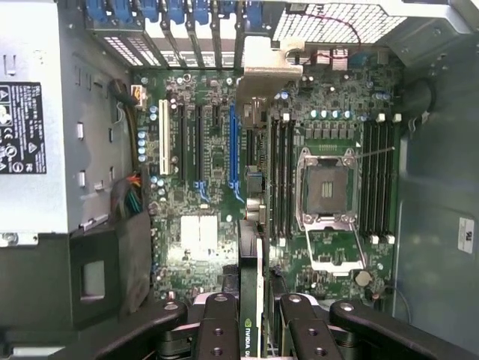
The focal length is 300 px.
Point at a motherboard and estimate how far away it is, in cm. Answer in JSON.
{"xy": [328, 142], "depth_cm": 36.1}
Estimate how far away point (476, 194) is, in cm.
25.0
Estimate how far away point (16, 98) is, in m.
0.204
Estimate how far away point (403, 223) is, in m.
0.359
